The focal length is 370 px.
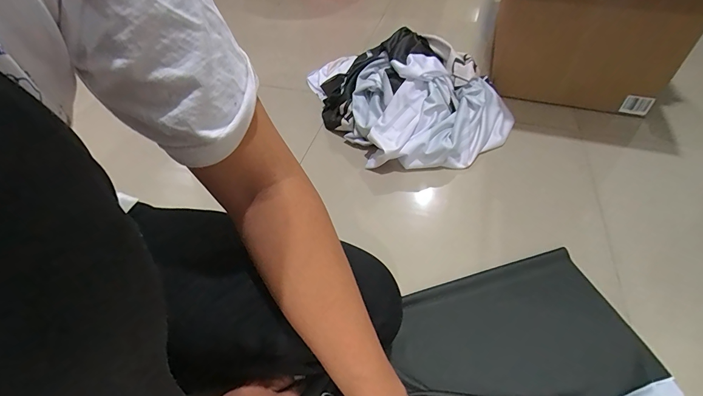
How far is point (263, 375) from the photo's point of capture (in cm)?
44.2

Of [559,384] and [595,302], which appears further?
[595,302]

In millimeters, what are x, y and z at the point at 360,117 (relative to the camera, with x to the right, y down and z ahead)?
(21, -175, 812)

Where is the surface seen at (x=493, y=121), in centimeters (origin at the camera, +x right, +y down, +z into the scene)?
(31.8, -17.0, 83.2)

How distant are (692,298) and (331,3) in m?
1.723

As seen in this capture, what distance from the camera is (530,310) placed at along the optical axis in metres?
0.558

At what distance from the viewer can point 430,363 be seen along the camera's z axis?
0.504 meters

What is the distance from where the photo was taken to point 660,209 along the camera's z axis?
1017mm

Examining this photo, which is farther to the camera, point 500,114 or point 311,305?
point 500,114

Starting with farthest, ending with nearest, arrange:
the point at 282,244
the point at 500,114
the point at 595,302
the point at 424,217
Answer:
the point at 500,114, the point at 424,217, the point at 595,302, the point at 282,244

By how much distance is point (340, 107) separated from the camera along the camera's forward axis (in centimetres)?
83.3

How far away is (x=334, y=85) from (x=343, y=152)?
0.192 metres

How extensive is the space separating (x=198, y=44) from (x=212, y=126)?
5.6 centimetres

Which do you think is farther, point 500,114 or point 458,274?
point 500,114

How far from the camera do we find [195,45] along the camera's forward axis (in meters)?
0.246

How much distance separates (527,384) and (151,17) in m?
0.561

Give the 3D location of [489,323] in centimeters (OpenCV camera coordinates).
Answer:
(20.2, 18.4, 54.8)

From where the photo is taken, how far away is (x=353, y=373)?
34.9cm

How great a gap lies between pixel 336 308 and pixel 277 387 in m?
0.185

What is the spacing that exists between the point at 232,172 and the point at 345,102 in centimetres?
54.1

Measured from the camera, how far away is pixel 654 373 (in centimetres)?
49.3

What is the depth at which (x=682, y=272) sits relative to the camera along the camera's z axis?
1.186 meters

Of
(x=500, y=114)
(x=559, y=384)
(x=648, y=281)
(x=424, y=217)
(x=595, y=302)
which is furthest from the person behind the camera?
(x=648, y=281)
